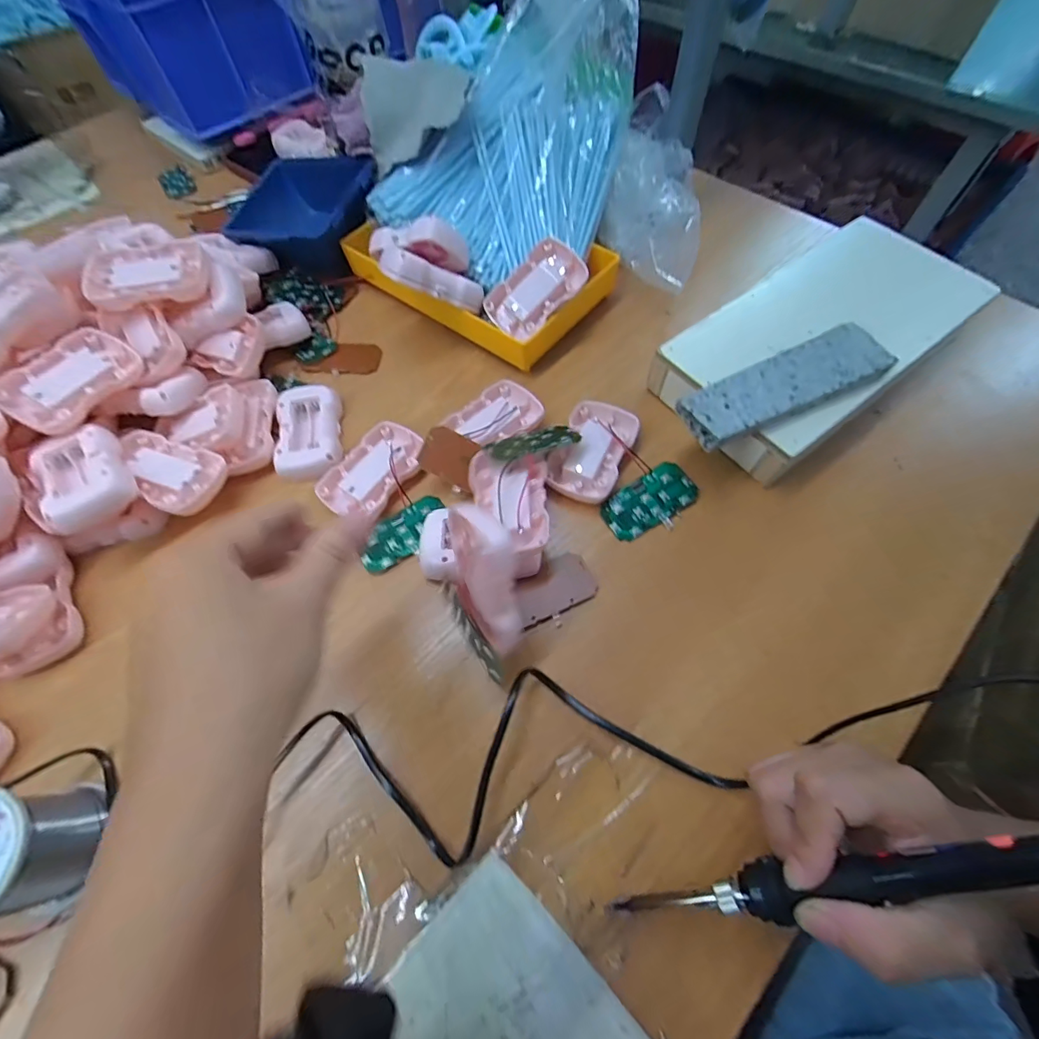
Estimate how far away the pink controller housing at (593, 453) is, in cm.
37.1
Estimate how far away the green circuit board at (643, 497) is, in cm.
35.6
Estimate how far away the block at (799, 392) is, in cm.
33.4
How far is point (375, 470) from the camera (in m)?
0.364
